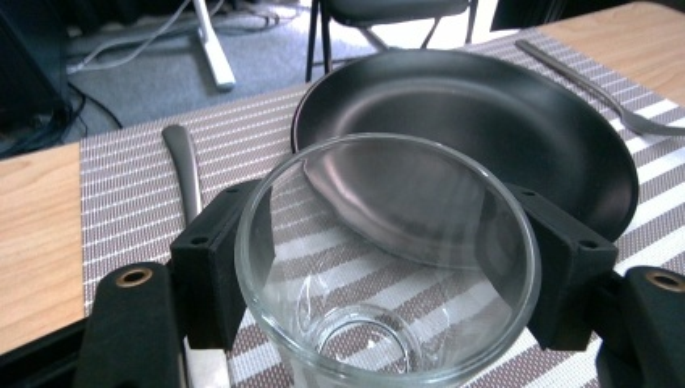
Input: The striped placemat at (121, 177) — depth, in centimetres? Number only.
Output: 23.4
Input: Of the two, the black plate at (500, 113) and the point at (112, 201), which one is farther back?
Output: black plate at (500, 113)
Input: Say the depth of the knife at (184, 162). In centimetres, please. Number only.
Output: 23.4
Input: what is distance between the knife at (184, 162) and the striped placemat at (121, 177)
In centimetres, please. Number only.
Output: 4.4
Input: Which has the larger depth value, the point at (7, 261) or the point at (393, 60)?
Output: point at (393, 60)
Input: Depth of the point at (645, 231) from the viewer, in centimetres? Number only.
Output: 21.1
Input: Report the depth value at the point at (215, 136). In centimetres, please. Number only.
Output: 26.1
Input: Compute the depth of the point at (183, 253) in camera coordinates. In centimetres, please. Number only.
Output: 7.0
